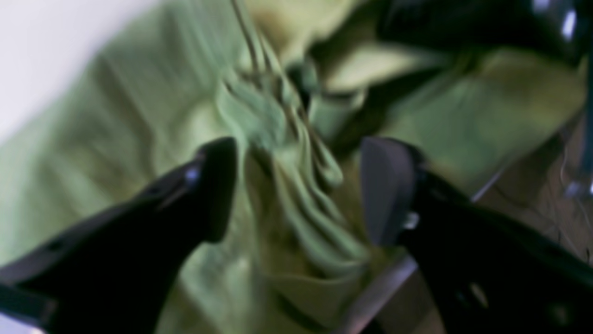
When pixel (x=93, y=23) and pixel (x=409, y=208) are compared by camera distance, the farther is pixel (x=93, y=23).
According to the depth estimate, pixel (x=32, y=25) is 5.8 inches from the camera.
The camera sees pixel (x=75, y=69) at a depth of 6.0 inches.
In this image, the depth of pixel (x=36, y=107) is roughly 5.8 inches.
